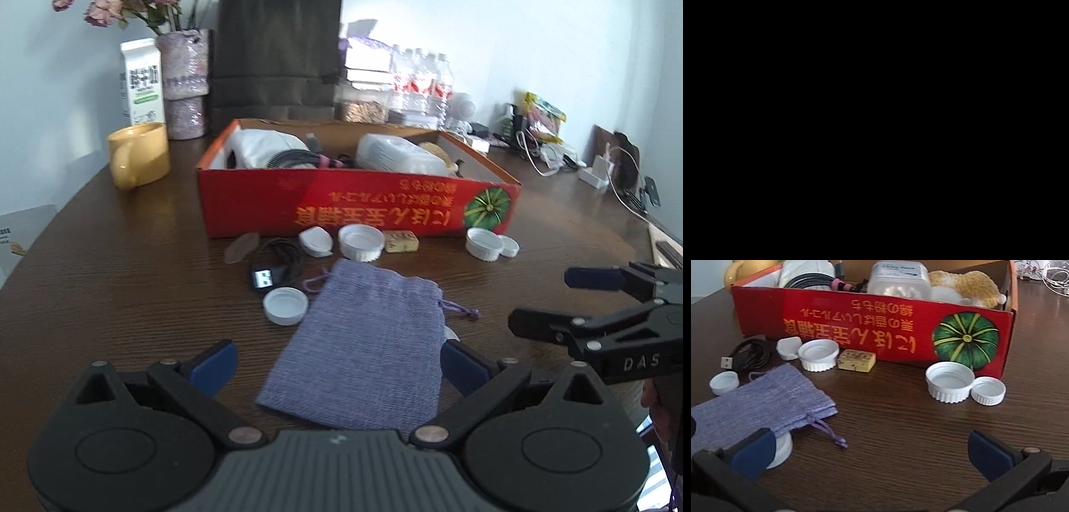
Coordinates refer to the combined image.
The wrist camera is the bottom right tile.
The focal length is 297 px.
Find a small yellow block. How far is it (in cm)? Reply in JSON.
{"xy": [856, 360], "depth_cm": 28.4}
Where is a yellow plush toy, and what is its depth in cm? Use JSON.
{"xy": [967, 284], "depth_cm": 34.3}
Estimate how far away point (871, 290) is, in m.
0.287
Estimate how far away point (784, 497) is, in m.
0.168
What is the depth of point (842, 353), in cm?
31.0
